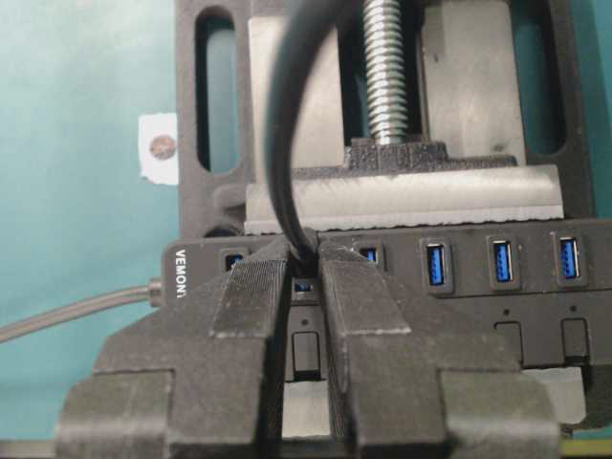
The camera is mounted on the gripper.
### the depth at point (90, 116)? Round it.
Around 26cm

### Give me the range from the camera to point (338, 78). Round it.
Around 23cm

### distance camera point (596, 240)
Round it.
Around 19cm

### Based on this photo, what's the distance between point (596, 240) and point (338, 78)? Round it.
Around 10cm

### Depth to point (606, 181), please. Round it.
Around 25cm

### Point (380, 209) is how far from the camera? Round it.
Around 20cm

